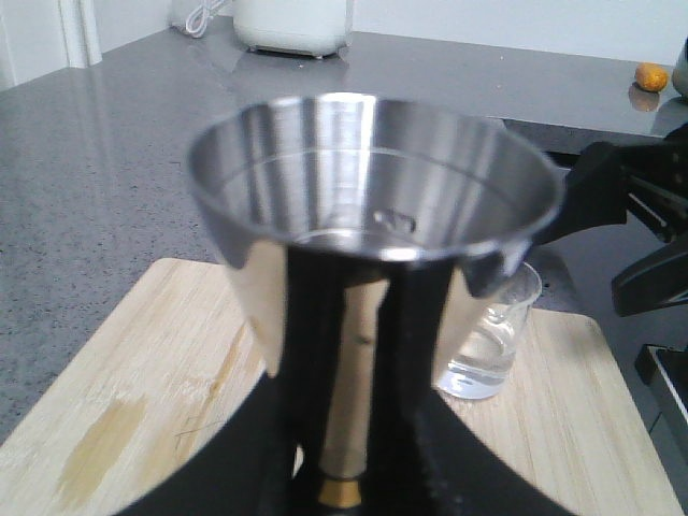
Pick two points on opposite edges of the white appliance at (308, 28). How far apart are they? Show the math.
Actual size ≈ 21.2 cm
Edges: (234, 28), (350, 28)
Size in pixels = 350 − 234 = 116 px
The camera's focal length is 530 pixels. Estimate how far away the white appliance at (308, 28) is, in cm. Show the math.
Distance = focal length × actual size / size in pixels = 530 × 21.2 / 116 = 96.9 cm
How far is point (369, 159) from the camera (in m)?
0.12
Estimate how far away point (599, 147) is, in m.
0.33
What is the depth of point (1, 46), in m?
0.66
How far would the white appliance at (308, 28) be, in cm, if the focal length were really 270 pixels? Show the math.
Distance = focal length × actual size / size in pixels = 270 × 21.2 / 116 = 49.3 cm
